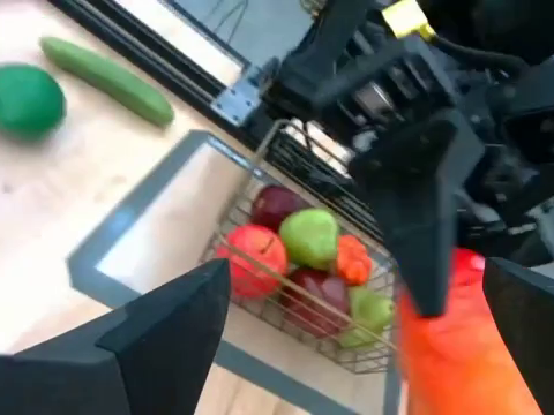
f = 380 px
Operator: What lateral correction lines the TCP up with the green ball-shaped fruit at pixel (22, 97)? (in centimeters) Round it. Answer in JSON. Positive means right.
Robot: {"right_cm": -29}
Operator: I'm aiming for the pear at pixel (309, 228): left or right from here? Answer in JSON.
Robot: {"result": "left"}
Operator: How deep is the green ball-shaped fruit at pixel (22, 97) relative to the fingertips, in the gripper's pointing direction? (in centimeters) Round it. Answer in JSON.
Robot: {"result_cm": 27}
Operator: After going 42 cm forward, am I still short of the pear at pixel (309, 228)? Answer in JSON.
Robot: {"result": false}
